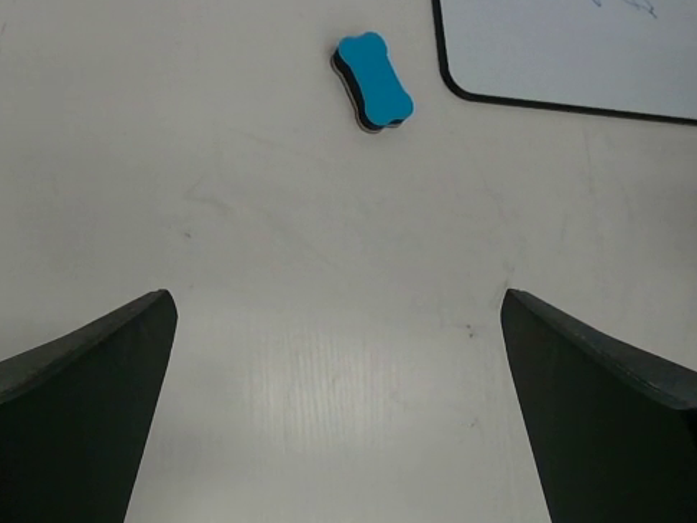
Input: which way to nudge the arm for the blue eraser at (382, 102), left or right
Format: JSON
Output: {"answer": "right"}
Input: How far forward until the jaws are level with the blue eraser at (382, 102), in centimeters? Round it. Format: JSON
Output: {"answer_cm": 26}
